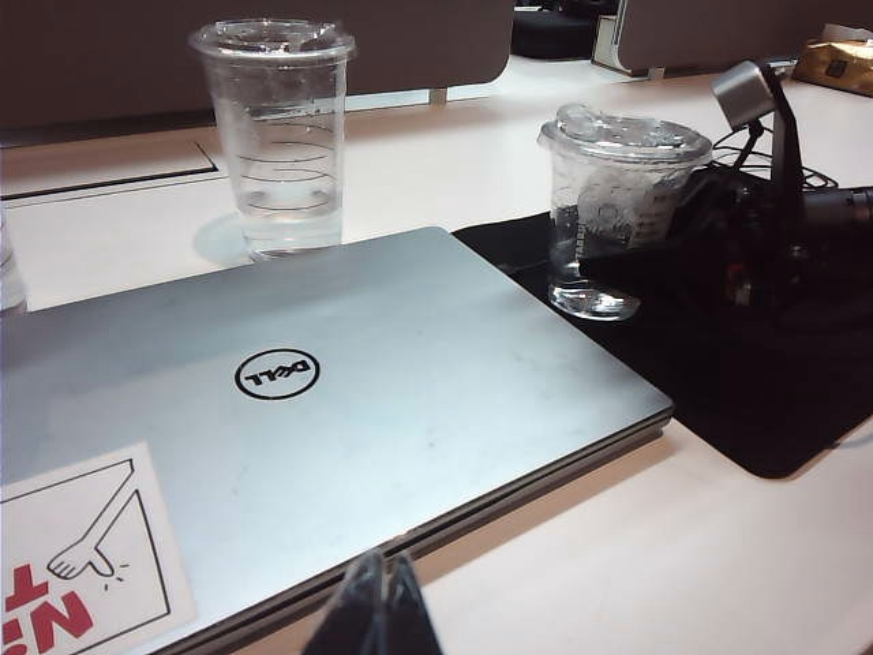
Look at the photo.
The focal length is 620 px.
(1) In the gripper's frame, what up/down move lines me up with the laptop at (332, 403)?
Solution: The gripper should go 9.4 centimetres down.
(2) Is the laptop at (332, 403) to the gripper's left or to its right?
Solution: Looks like left.
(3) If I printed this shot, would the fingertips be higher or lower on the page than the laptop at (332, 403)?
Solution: In the shot, the fingertips appear lower than the laptop at (332, 403).
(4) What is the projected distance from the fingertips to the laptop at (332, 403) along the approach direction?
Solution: Something like 17.6 centimetres.
